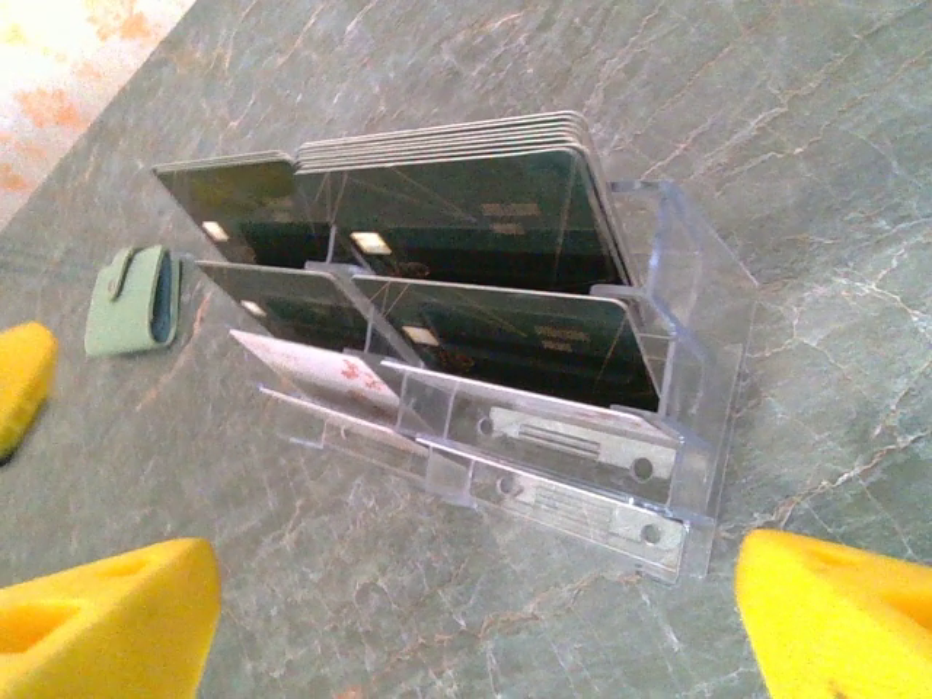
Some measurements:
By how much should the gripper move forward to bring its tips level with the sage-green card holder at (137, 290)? Roughly 32.0 cm.
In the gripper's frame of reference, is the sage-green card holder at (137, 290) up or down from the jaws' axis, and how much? 7.3 cm down.
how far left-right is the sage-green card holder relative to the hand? 24.5 cm to the left.
